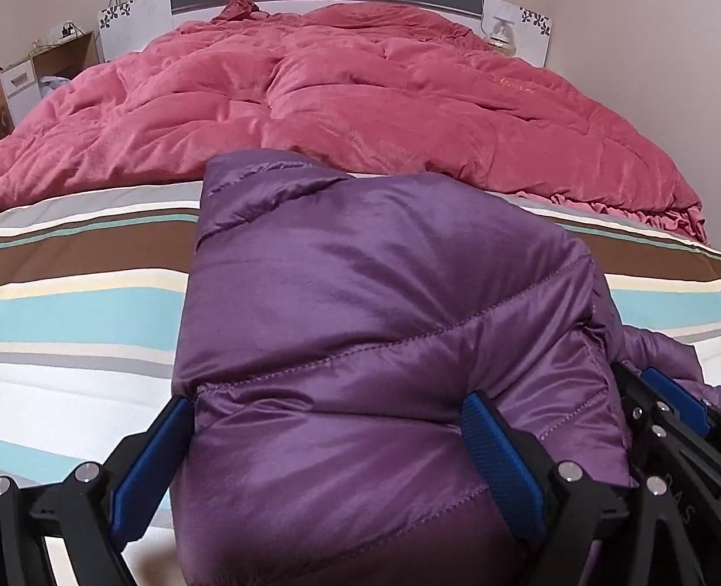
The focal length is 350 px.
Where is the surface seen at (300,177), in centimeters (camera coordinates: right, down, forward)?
(-2.3, -4.6, 13.3)

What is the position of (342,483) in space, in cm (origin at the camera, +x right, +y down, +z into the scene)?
(-0.4, 5.0, 8.3)

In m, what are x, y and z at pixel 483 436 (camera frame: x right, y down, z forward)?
(0.037, 0.041, 0.093)

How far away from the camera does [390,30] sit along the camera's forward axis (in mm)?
1253

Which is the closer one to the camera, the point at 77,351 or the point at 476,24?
the point at 77,351

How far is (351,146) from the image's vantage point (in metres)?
0.390

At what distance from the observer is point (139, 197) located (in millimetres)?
251

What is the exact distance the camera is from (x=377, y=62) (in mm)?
567

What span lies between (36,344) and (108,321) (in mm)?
56

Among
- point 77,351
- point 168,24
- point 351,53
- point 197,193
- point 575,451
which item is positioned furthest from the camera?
point 168,24

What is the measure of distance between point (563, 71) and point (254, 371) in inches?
101.96

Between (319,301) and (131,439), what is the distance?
0.069m

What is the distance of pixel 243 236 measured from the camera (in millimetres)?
122

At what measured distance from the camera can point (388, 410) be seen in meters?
0.100

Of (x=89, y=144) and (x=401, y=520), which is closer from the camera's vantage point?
(x=401, y=520)

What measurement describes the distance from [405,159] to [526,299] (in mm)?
316

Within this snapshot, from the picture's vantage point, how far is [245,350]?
4.00 inches

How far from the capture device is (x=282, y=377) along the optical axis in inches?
3.93

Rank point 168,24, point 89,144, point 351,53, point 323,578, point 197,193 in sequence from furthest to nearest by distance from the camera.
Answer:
point 168,24, point 351,53, point 89,144, point 197,193, point 323,578

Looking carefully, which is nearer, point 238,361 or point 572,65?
point 238,361

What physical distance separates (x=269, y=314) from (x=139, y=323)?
115 mm

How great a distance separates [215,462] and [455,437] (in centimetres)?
7.5

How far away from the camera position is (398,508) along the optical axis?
80 millimetres
